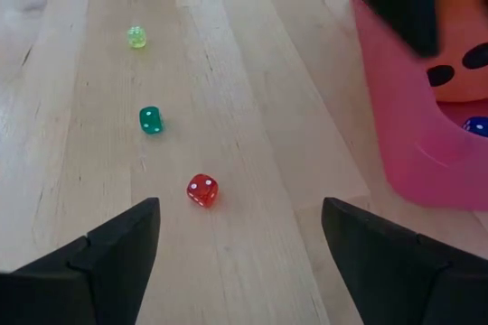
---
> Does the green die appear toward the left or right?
Left.
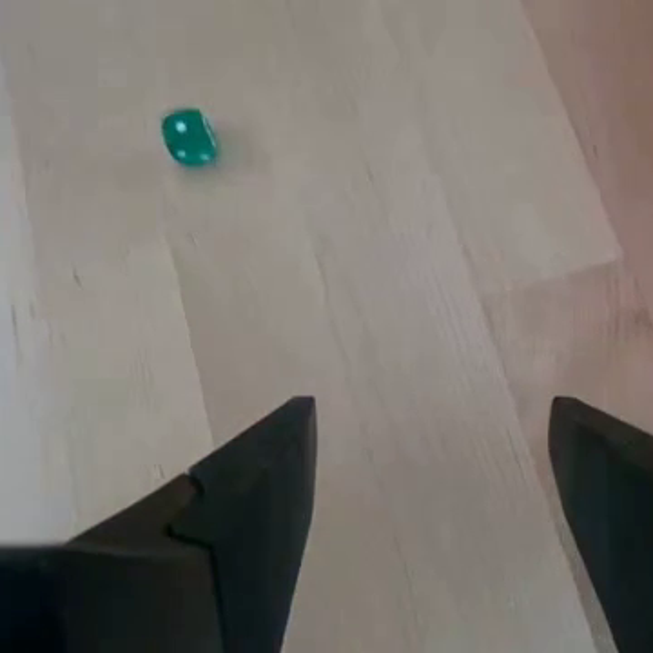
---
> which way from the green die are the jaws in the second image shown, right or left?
Right.
